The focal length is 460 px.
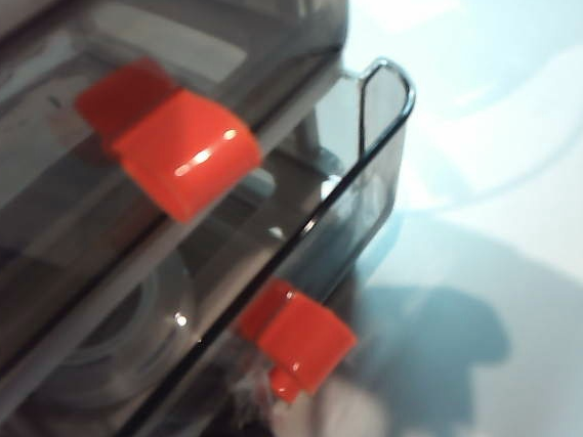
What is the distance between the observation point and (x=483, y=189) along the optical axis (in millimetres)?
213

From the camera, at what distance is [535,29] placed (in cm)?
27.5

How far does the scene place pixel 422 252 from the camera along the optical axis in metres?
0.197

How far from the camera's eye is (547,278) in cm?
18.4

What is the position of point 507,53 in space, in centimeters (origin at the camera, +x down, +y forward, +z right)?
(-9.3, 26.5, 12.1)

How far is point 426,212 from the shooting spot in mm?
209

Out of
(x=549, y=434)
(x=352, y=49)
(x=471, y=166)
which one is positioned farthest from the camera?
(x=352, y=49)

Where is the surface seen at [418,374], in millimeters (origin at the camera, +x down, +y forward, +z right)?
(56, 168, 46)

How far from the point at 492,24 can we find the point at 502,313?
7.49 inches

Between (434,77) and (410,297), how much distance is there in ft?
0.452

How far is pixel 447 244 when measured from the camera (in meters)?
0.198

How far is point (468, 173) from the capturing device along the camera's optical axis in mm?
219

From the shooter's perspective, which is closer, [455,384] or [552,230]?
[455,384]

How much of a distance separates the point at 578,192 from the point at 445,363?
10.1 cm

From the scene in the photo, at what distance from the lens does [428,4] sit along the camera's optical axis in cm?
30.3

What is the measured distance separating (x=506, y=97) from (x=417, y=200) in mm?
83

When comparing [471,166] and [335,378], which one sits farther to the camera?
[471,166]

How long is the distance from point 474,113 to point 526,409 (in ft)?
0.481

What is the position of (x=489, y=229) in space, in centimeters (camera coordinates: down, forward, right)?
(0.5, 20.0, 8.4)

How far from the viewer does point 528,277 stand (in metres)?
0.185

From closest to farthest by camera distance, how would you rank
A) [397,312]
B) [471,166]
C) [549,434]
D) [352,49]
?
[549,434]
[397,312]
[471,166]
[352,49]

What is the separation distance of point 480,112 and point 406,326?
0.127m

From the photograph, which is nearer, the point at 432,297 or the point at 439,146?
the point at 432,297
